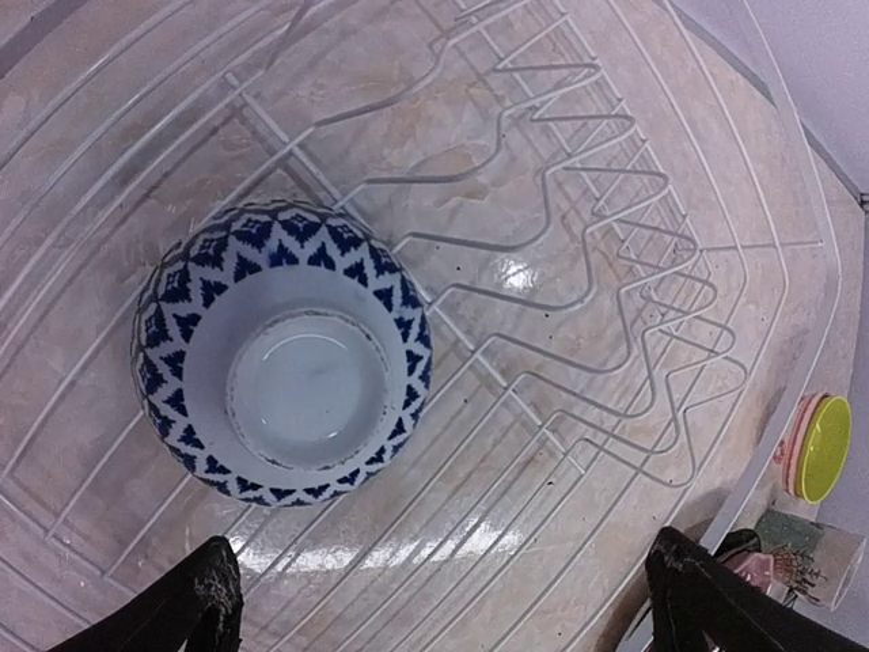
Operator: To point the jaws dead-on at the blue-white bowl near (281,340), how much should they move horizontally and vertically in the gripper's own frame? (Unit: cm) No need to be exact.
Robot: It's 4 centimeters left and 3 centimeters up in the gripper's frame.
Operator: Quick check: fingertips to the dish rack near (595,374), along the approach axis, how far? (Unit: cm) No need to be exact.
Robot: 18 centimeters in the pointing direction.
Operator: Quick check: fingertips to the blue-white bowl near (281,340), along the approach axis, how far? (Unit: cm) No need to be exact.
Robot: 5 centimeters in the pointing direction.
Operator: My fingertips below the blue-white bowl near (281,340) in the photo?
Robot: Yes.
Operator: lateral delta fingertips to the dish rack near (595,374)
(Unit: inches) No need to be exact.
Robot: My estimate is 4 inches right.
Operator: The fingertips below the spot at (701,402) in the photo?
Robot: Yes.
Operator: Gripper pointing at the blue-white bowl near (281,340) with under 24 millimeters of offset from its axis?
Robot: no
